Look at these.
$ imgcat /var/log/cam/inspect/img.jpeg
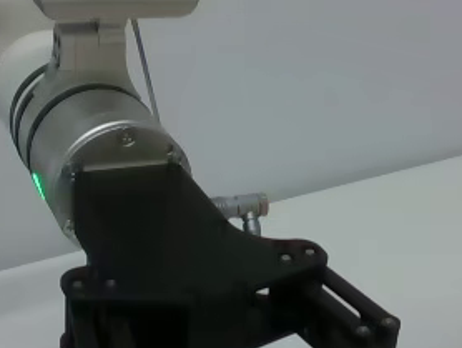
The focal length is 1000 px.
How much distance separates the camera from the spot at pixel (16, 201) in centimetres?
83.5 centimeters
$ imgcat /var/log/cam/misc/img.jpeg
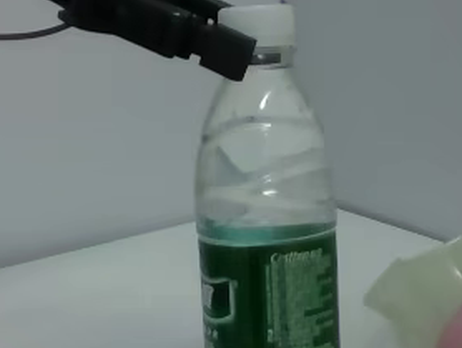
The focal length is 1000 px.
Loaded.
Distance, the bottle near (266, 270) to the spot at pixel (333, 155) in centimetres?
49.3 centimeters
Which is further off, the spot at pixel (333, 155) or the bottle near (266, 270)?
the spot at pixel (333, 155)
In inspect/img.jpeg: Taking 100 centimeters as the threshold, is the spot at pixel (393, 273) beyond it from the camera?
no
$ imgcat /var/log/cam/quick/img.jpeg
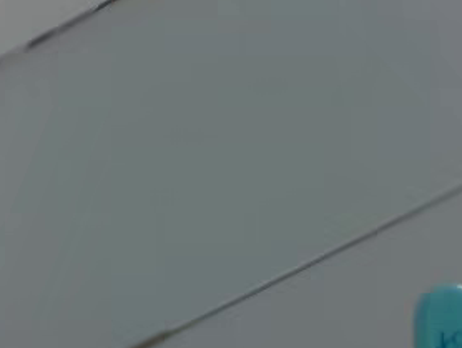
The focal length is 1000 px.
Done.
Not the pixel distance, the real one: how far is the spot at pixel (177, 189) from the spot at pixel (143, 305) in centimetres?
9.5 centimeters
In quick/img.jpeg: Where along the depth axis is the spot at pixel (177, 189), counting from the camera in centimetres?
64.4 centimeters
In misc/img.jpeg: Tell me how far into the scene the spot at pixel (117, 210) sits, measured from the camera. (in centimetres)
91.7 centimeters
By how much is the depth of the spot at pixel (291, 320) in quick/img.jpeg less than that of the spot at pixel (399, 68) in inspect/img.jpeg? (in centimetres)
33.8 centimeters
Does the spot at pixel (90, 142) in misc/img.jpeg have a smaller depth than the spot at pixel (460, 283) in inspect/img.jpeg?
no
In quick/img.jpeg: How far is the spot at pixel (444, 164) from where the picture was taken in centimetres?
57.1 centimeters
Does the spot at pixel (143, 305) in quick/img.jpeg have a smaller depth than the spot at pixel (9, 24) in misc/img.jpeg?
yes
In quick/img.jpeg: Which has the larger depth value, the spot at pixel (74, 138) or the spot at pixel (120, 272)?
the spot at pixel (74, 138)
